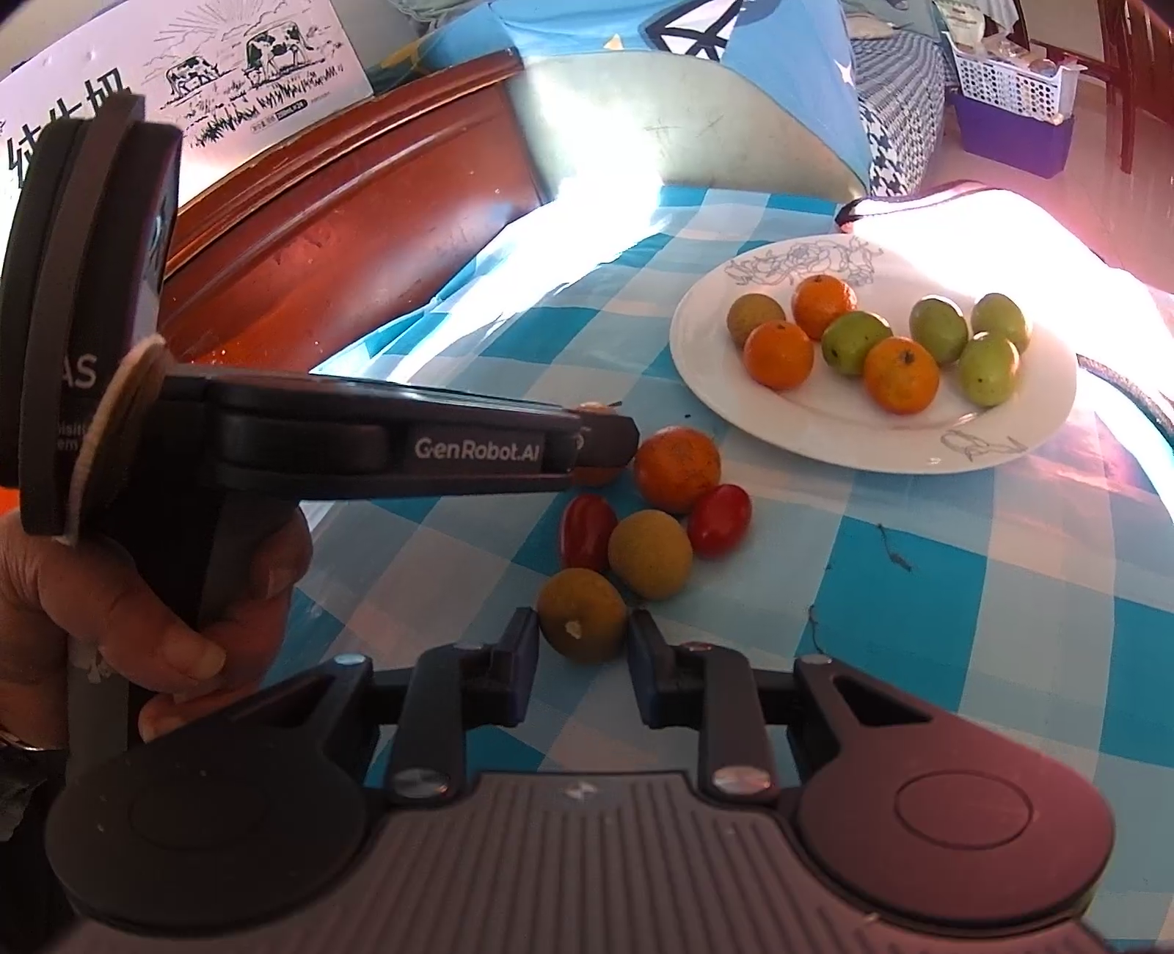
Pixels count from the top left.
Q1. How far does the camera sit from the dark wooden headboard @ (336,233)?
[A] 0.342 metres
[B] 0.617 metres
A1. [A]

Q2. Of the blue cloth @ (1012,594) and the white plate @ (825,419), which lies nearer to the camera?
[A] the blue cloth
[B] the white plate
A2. [A]

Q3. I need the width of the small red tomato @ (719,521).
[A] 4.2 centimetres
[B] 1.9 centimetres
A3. [B]

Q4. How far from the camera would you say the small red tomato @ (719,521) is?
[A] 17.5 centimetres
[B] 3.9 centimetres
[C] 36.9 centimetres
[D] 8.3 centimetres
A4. [A]

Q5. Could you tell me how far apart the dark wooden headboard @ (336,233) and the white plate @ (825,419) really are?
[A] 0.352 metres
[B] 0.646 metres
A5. [A]

